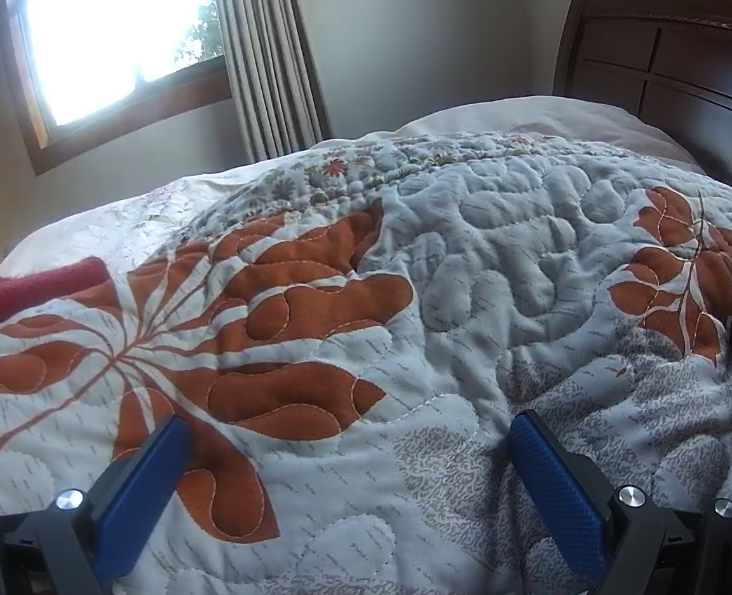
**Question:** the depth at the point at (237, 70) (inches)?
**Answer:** 51.6 in

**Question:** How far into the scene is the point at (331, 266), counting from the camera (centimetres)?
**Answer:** 15.2 cm

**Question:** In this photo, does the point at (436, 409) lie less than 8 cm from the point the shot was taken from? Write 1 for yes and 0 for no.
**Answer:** 0

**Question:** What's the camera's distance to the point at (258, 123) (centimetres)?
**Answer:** 144.4 cm

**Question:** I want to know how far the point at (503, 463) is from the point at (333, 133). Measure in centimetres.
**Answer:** 159.8 cm

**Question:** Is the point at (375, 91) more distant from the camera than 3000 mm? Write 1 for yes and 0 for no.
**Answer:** 0

